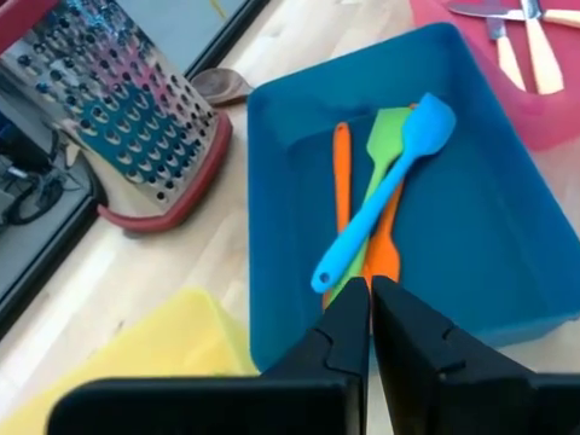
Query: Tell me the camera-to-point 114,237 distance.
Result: 414 mm
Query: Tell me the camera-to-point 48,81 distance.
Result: 279 mm
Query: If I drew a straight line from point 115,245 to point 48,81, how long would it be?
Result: 175 mm
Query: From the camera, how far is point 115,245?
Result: 406 mm
